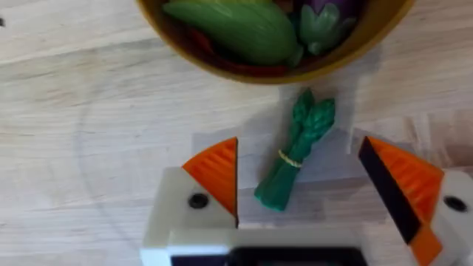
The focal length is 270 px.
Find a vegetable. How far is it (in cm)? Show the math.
Pixel: (293, 151)
Edges: (270, 207), (319, 101)
Apparent span = √((319 - 270)² + (207 - 101)²) = 117 px
Real span ≈ 8.9 cm
Depth = focal length × real span / apparent span = 270 × 8.9 / 117 = 20.5 cm
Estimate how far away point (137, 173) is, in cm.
24.3
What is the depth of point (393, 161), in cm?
16.1
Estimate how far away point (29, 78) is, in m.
0.241
